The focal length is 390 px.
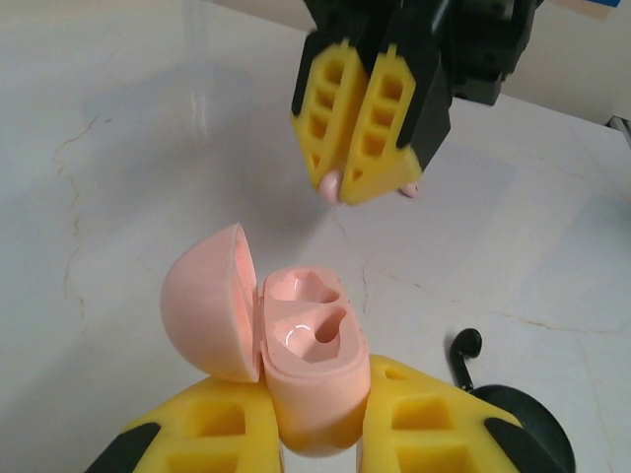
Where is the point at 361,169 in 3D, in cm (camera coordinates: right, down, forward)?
(1.9, -2.7, 16.5)

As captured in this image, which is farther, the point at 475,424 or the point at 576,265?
the point at 576,265

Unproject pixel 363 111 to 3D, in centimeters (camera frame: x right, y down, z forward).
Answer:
(1.9, -5.1, 16.1)

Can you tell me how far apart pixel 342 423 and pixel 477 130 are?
442 millimetres

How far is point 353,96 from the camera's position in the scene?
171 mm

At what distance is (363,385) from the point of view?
0.069 m

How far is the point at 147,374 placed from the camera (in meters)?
0.174

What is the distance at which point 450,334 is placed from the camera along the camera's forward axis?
220 mm

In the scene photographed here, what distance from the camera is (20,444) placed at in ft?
0.480

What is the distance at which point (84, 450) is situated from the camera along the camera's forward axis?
0.148 meters

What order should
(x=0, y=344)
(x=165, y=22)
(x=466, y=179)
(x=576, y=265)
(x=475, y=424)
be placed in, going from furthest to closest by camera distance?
(x=165, y=22) → (x=466, y=179) → (x=576, y=265) → (x=0, y=344) → (x=475, y=424)

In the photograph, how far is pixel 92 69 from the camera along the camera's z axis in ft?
1.285

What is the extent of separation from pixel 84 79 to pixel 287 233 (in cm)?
27.8

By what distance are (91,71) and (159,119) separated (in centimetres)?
11.8

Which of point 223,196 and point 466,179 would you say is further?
point 466,179

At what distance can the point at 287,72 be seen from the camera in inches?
18.72

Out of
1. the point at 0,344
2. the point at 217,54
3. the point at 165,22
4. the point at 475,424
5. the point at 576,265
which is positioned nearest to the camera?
the point at 475,424

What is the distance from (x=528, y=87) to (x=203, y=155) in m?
0.526

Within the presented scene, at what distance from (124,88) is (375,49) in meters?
0.297

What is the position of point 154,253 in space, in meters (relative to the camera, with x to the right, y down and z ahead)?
(-0.095, 0.011, 0.227)

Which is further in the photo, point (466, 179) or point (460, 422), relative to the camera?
point (466, 179)

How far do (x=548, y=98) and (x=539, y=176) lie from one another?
288mm

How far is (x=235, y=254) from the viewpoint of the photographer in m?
0.076
